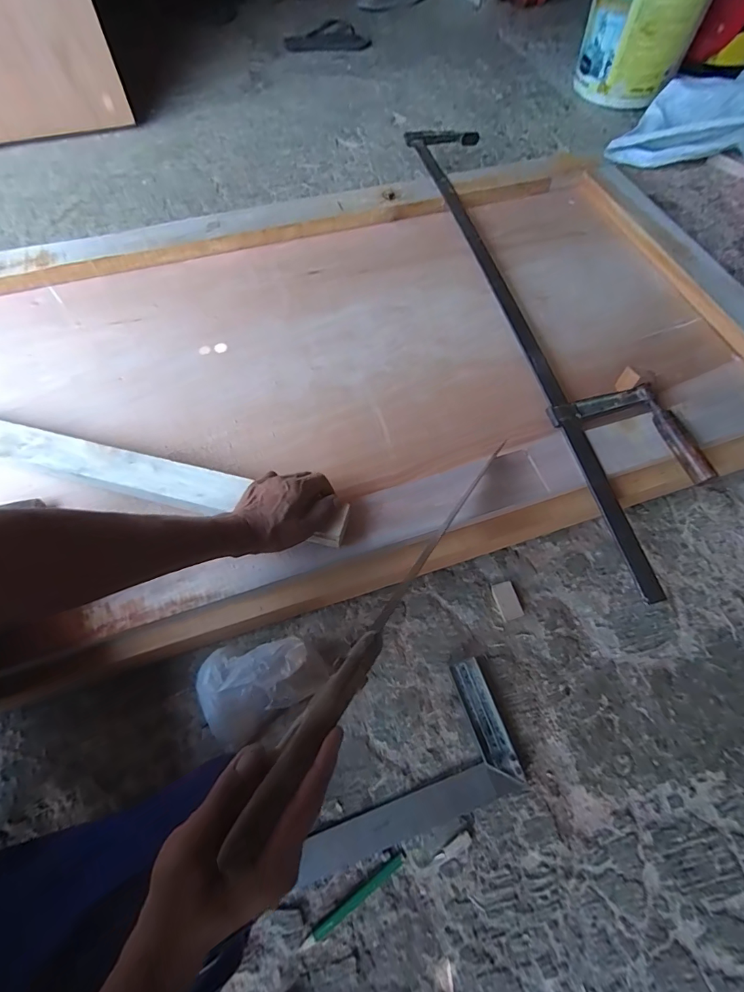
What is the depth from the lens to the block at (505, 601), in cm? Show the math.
Edges: (499, 583), (515, 620)
Real size parallel to the image plane ≈ 5.9 cm
Size in pixels = sqrt((515 - 499)^2 + (620 - 583)^2) = 40 px
Focal length ≈ 440 px
Depth = focal length * real size / size in pixels = 440 * 5.9 / 40 = 64.9 cm
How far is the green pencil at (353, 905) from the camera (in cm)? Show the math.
Edges: (300, 949), (404, 853)
Real size parallel to the image plane ≈ 15.7 cm
Size in pixels = sqrt((404 - 300)^2 + (949 - 853)^2) = 142 px
Depth = focal length * real size / size in pixels = 440 * 15.7 / 142 = 48.6 cm
